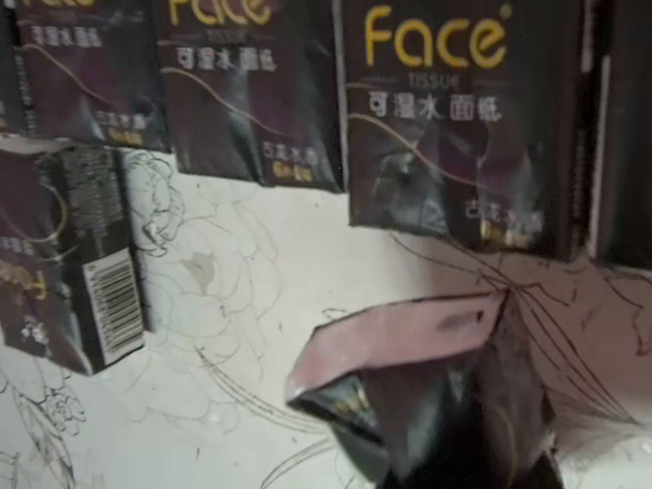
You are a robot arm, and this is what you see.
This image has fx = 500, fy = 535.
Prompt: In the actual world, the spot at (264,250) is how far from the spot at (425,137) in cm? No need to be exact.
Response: 8

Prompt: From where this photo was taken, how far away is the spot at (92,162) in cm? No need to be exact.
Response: 17

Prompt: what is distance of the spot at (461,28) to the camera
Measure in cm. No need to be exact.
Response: 8

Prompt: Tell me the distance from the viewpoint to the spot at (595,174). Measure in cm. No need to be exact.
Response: 7

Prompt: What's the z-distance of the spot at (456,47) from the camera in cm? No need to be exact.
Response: 8

